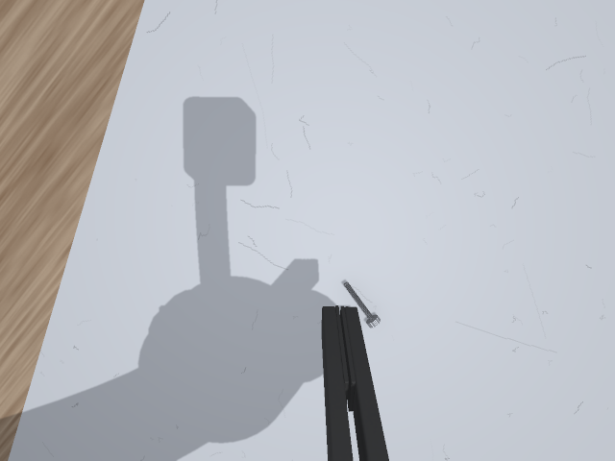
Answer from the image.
Q: Tell me how far into the scene the bolt at (371,318) sits, measured from the camera. Round it.
A: ~7 inches
Q: The point at (61,120): less than 3 inches from camera?
A: nope
Q: Can you tell how far the point at (102,144) is from the camera? Round it.
A: ~7 inches
Q: I want to know how far the point at (86,151) is from the camera. Round it.
A: ~7 inches
Q: the point at (245,357) further than 5.2 inches from cam
A: yep
